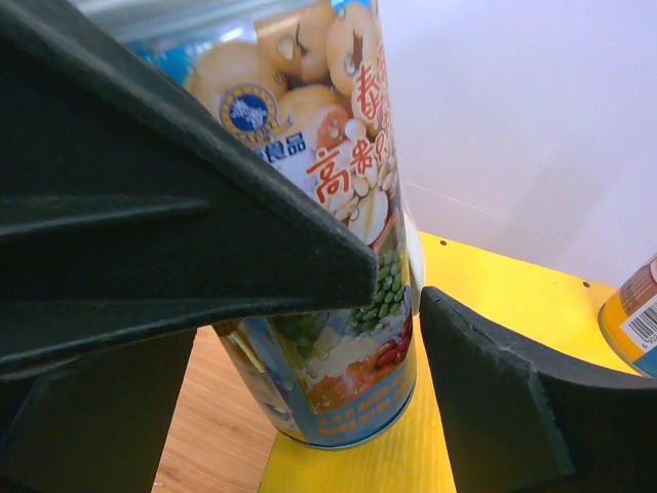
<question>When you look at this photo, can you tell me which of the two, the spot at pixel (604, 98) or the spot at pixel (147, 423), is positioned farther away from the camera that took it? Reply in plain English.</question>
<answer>The spot at pixel (604, 98) lies farther out.</answer>
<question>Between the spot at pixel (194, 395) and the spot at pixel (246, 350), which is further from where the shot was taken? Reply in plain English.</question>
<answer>The spot at pixel (194, 395).</answer>
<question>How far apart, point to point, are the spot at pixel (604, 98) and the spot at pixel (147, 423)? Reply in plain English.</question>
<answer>Approximately 47.2 centimeters.</answer>
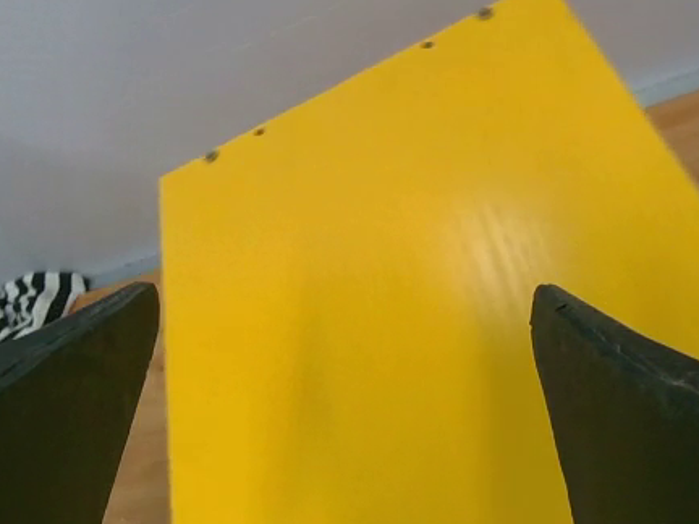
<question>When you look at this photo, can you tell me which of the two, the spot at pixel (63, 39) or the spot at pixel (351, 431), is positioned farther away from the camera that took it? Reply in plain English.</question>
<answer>The spot at pixel (63, 39) lies farther out.</answer>
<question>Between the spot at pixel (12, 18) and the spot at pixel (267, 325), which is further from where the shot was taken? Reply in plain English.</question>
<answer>The spot at pixel (12, 18).</answer>
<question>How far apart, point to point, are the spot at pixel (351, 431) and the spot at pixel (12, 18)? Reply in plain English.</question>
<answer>Approximately 50.2 centimeters.</answer>
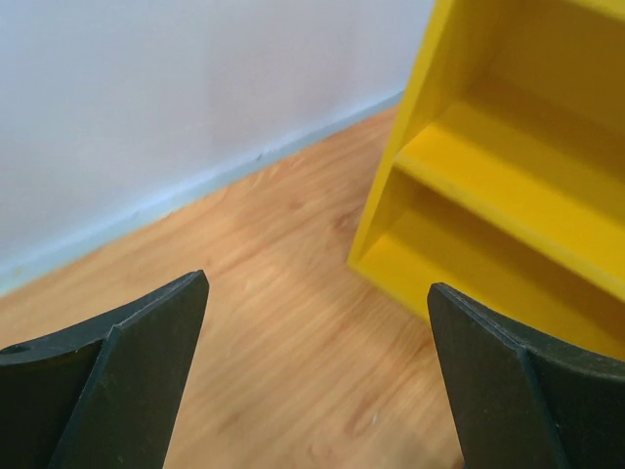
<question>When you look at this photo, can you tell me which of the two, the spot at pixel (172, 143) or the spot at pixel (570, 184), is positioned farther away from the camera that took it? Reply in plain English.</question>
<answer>The spot at pixel (172, 143) lies farther out.</answer>
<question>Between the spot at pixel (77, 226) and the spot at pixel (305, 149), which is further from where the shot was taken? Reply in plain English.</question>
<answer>The spot at pixel (305, 149).</answer>
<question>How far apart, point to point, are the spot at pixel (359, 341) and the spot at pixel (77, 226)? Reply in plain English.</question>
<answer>Approximately 36.3 centimeters.</answer>
